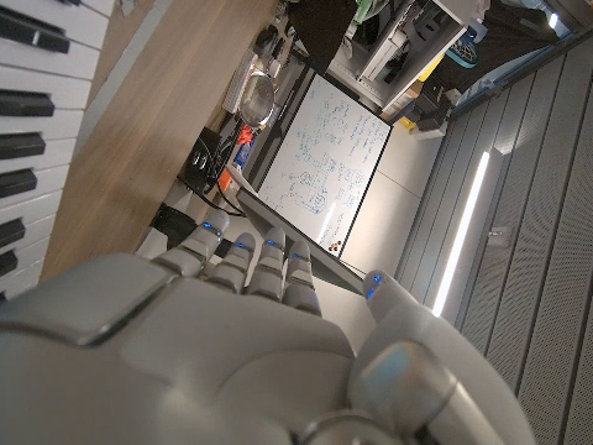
Prompt: Tell me the distance between the camera and the spot at x=399, y=43.
Response: around 191.9 cm

Prompt: How far back from the lens is the spot at x=141, y=126?
Response: around 30.7 cm

Prompt: What's the depth to the spot at x=87, y=190?
Response: around 26.8 cm

Prompt: The spot at x=105, y=221 — depth?
Response: around 32.7 cm

Prompt: What's the range from the camera to the spot at x=93, y=69?
Response: around 16.2 cm

Prompt: How far away from the viewer does the spot at x=431, y=268 sit?
Response: around 202.4 cm

Prompt: The spot at x=350, y=98: more than 500 cm from the lens or not?
Response: no

Prompt: Let me check the distance from the spot at x=350, y=98 to the spot at x=431, y=268.
Response: around 139.1 cm

